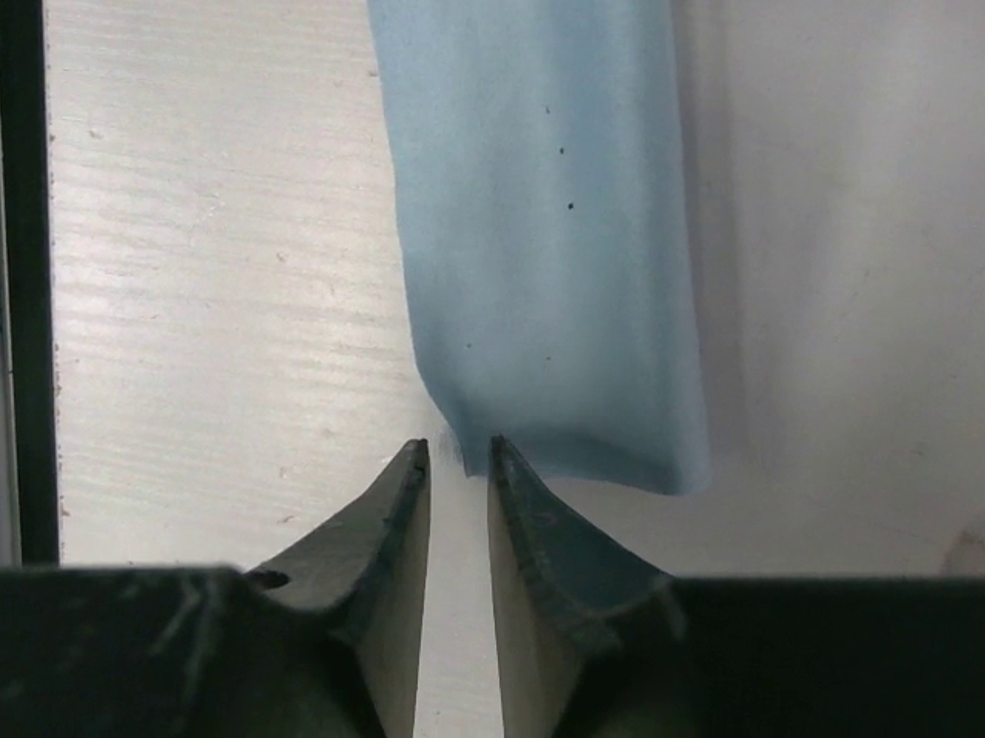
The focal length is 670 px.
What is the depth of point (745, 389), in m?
0.144
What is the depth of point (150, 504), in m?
0.183
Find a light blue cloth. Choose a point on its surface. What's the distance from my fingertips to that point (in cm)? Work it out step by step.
Where the fingertips would meet: at (451, 448), depth ≈ 14.9 cm
Light blue cloth: at (532, 108), depth ≈ 13.9 cm
Ahead = object depth - fingertip depth = 13.9 - 14.9 = -1.0 cm
Right of the fingertips ≈ 1.7 cm
Down from the fingertips ≈ -7.2 cm
Total distance = √(ahead² + right² + down²) = √((-1.0)² + 1.7² + (-7.2)²) = 7.5 cm
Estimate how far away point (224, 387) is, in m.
0.169
